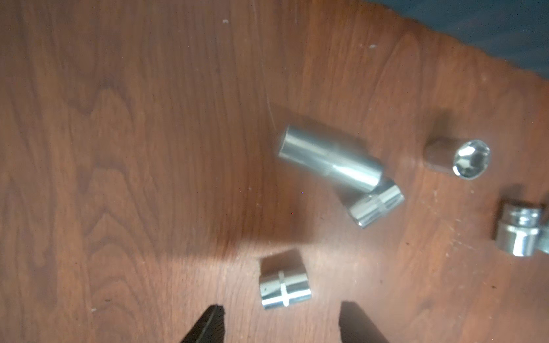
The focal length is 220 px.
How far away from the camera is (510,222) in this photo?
0.375ft

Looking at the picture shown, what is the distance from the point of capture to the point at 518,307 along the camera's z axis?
0.135 m

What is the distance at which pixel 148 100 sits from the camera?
0.109 metres

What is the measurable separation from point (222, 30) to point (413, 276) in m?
0.164

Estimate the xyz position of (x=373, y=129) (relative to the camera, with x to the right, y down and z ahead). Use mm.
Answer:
(52, -20, 112)

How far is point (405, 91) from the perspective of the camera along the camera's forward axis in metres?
0.109

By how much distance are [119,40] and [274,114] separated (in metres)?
0.074

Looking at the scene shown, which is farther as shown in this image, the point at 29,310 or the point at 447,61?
the point at 29,310

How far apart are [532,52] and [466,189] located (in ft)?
0.218

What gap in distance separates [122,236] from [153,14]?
0.336ft

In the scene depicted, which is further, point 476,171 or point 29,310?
point 29,310

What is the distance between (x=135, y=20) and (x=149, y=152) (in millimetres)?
54

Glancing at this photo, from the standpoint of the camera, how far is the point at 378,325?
135 millimetres

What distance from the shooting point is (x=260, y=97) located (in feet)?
0.357

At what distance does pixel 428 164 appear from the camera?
0.364ft

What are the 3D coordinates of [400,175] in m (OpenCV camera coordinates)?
(0.069, 0.002, 0.117)

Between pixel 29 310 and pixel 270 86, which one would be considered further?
pixel 29 310

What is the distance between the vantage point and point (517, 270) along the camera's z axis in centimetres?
13.0

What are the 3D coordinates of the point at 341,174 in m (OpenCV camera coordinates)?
(0.031, 0.002, 0.100)

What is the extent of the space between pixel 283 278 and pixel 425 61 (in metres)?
0.126

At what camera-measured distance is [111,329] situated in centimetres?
13.2
